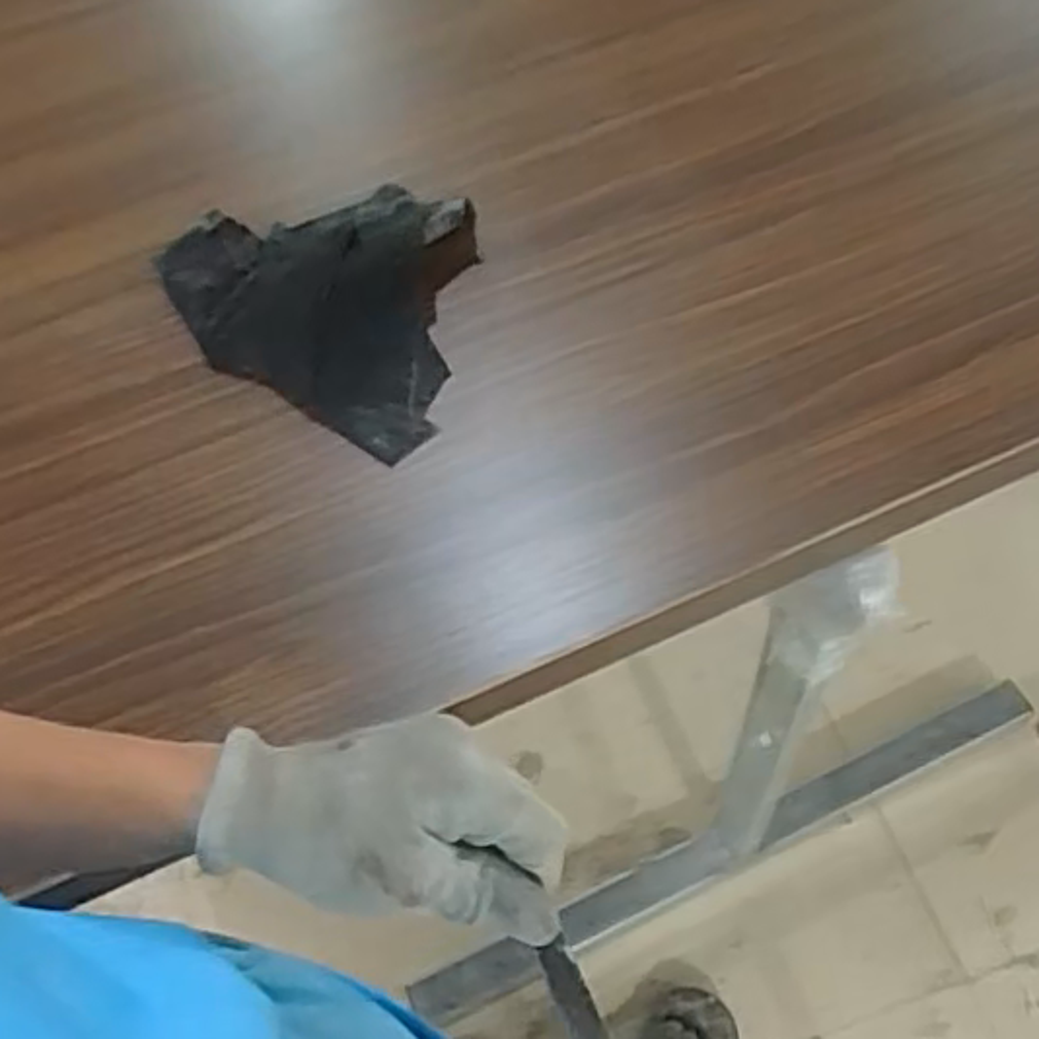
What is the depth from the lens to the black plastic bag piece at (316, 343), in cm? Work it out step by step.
Opposite edges: (155, 259), (480, 259)
Real size across the line of sight ≈ 19.3 cm
Size in the image = 480 - 155 = 325 px
Focal length ≈ 1080 px
Distance from the camera = focal length · real size / size in the image = 1080 · 19.3 / 325 = 64.1 cm
